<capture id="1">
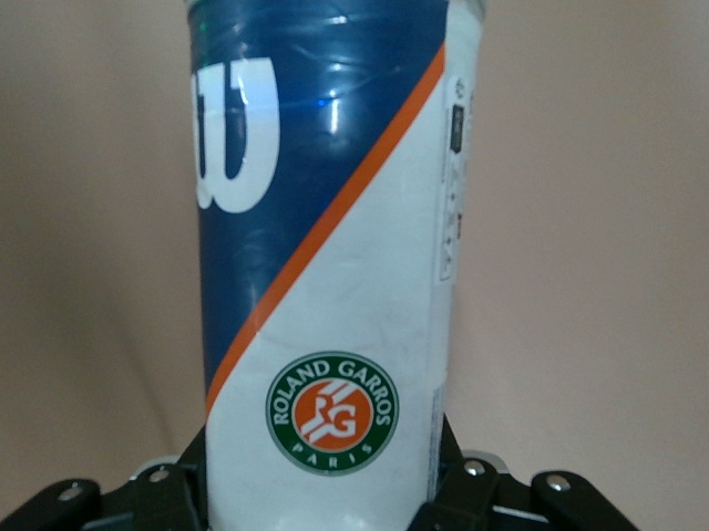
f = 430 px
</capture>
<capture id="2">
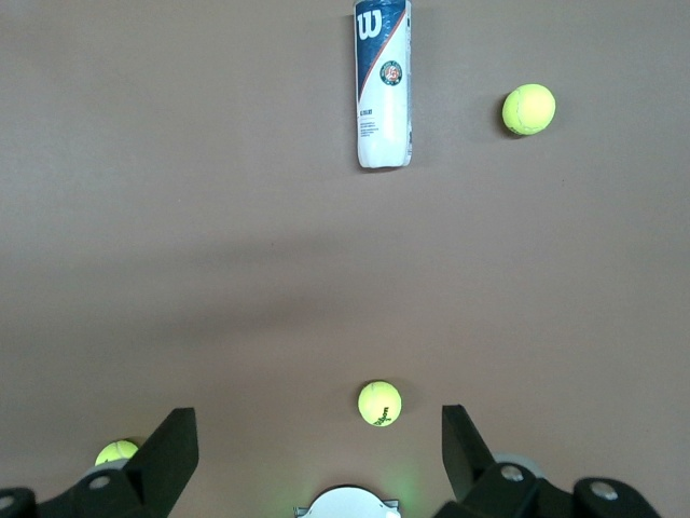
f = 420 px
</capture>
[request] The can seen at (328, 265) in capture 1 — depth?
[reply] The photo places the can seen at (328, 265) in capture 1 at a depth of 8.2 cm.
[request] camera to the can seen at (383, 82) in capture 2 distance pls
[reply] The z-distance from the camera to the can seen at (383, 82) in capture 2 is 52.9 cm.
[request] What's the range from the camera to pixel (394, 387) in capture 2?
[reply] Along the camera's viewing axis, pixel (394, 387) in capture 2 is 68.7 cm out.
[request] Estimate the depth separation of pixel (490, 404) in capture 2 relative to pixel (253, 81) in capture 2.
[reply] Along the optical axis, pixel (490, 404) in capture 2 lies beyond pixel (253, 81) in capture 2 by 10.3 cm.
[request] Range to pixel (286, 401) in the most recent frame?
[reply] The camera sees pixel (286, 401) in the most recent frame at a depth of 69.1 cm.
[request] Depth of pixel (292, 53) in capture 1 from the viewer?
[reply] Looking through the camera, pixel (292, 53) in capture 1 is about 7.5 cm away.
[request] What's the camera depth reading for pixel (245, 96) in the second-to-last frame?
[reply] The distance between the lens and pixel (245, 96) in the second-to-last frame is 7.8 cm.
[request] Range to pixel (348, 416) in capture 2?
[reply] As far as I can tell, pixel (348, 416) in capture 2 is 69.7 cm from the camera.
